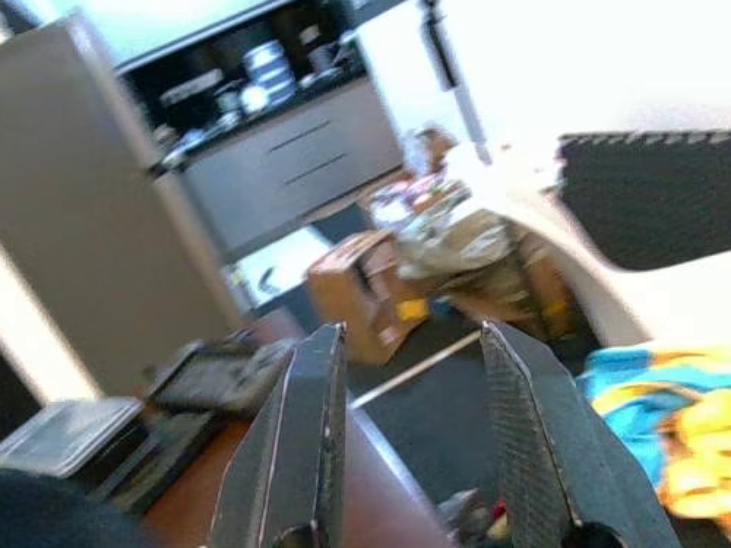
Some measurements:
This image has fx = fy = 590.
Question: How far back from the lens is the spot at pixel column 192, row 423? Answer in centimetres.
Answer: Approximately 59.8 cm.

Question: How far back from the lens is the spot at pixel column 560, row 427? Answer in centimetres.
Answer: Approximately 7.6 cm.

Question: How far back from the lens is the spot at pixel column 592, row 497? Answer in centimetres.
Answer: Approximately 6.7 cm.

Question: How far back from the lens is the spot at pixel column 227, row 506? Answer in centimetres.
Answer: Approximately 7.1 cm.

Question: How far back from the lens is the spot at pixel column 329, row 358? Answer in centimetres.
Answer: Approximately 9.2 cm.

